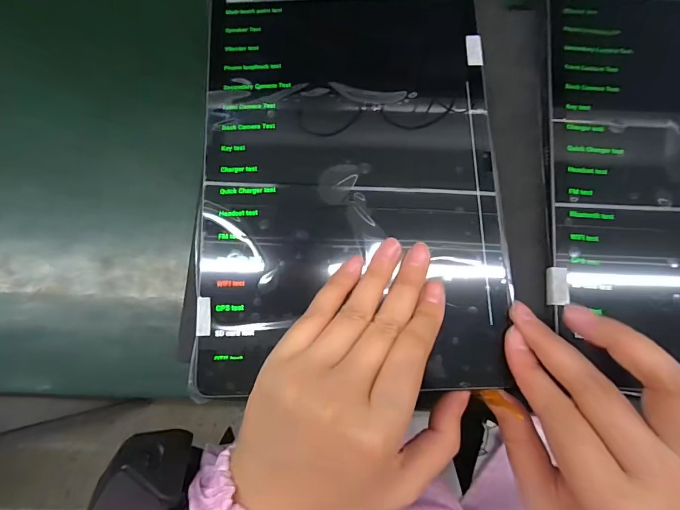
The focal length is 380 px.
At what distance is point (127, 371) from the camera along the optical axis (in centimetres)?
23.8

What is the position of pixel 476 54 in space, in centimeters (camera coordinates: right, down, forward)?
(8.3, -12.1, 22.9)

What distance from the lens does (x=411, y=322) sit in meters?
0.184

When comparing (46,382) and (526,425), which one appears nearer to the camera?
(526,425)

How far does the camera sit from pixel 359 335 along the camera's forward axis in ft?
0.588

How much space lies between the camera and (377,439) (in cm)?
15.2

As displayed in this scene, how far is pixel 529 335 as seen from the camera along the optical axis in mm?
190

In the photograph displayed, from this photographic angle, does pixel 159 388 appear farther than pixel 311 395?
Yes

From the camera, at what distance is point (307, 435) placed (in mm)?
158

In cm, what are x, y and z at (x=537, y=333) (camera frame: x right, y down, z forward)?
(9.7, 3.9, 18.8)

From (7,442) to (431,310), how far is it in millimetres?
658

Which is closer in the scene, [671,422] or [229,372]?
[671,422]

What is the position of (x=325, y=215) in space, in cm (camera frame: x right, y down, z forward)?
(-0.8, -2.2, 21.7)

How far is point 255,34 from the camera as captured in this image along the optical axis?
0.238 m

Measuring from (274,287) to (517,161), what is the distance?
0.157 meters

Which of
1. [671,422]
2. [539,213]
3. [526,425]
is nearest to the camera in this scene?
[671,422]

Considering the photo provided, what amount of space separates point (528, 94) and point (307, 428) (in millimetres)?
221

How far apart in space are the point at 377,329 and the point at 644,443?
116 millimetres

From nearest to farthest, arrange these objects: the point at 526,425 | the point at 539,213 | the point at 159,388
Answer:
the point at 526,425 → the point at 539,213 → the point at 159,388

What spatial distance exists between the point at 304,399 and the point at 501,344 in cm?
10.6

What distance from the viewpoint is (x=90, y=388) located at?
0.772ft

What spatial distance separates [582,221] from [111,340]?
11.39 inches

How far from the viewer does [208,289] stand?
209 mm
